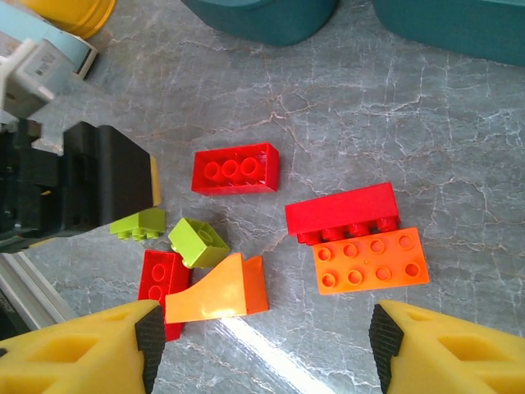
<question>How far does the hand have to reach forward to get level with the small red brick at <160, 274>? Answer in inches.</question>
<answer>around 4.9in</answer>
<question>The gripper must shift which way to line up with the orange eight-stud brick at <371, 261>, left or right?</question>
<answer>right</answer>
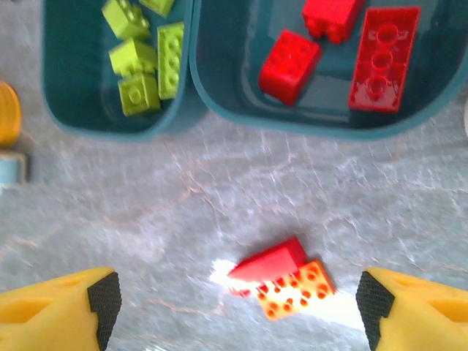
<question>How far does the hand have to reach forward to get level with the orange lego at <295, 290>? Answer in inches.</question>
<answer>around 3.9in</answer>
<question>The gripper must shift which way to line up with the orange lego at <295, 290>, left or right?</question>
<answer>right</answer>
